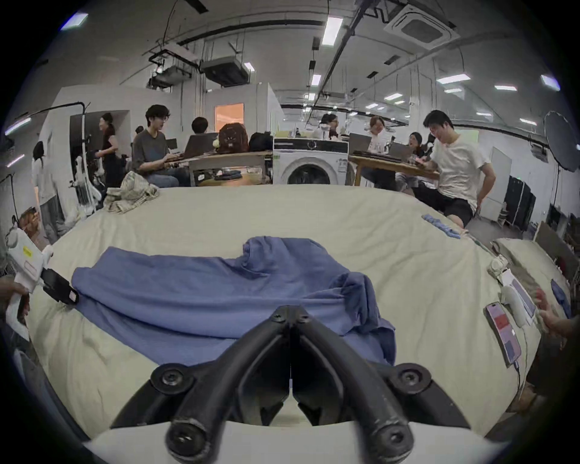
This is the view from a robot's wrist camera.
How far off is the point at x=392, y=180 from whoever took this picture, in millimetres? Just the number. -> 1843
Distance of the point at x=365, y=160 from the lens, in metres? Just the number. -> 1.165
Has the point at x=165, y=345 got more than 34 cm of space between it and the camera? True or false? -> false
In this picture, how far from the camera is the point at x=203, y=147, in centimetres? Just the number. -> 132.2
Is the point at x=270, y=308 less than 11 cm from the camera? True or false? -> false
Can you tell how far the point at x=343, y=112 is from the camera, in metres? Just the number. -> 6.087
